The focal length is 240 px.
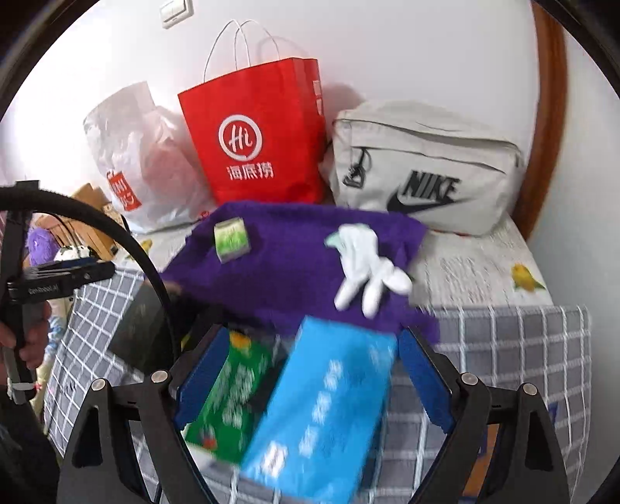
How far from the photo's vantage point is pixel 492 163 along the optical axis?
280 mm

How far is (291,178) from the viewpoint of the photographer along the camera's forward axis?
38.3 centimetres

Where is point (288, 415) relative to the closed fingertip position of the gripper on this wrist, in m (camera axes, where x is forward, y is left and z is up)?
(0.026, 0.022, -0.080)

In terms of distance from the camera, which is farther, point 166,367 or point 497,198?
point 497,198

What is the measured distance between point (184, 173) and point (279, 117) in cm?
24.3

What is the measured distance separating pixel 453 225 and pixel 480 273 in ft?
0.307

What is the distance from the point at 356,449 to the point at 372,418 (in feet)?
0.090

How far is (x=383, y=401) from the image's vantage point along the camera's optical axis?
0.157 meters

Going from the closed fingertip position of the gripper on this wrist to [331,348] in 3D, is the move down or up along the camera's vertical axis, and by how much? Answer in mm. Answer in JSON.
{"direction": "down", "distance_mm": 35}

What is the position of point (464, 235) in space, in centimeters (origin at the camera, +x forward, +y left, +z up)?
(35.3, -25.8, 4.9)

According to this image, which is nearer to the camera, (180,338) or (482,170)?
(180,338)

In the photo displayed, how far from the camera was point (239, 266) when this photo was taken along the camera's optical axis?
35.0 cm

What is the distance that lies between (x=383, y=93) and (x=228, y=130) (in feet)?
0.990

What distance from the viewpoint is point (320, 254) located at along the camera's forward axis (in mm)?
346

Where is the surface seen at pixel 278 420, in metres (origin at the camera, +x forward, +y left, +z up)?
(0.154, 0.028, -0.120)

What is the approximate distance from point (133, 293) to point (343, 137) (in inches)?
17.54

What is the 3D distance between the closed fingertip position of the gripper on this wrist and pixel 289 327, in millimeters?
128

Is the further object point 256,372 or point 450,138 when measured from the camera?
point 450,138

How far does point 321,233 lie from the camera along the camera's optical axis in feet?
1.244

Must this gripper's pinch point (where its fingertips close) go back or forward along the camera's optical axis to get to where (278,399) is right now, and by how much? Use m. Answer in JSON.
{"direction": "forward", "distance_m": 0.038}

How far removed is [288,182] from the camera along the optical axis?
390 millimetres

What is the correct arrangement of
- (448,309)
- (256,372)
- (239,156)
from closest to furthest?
(256,372)
(448,309)
(239,156)

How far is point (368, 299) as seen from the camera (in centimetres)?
26.1

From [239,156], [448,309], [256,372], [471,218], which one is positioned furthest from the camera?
[239,156]

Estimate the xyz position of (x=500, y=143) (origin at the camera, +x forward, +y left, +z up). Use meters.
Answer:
(0.264, -0.304, 0.197)

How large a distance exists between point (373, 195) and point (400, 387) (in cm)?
26.9

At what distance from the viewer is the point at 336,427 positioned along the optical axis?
144 millimetres
